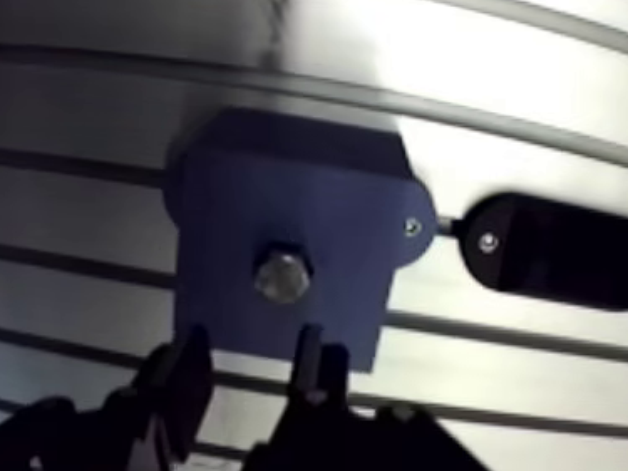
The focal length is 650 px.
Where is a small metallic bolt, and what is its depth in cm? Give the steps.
Pixel: (283, 279)
Opposite edges: (266, 298), (300, 256)
Size in the image = sqrt((300 - 266)**2 + (298 - 256)**2) = 54 px
Real size ~ 1.8 cm
Distance = focal length * real size / size in the image = 650 * 1.8 / 54 = 21.7 cm
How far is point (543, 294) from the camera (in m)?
0.280
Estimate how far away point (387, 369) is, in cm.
31.7
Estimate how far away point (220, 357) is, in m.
0.314
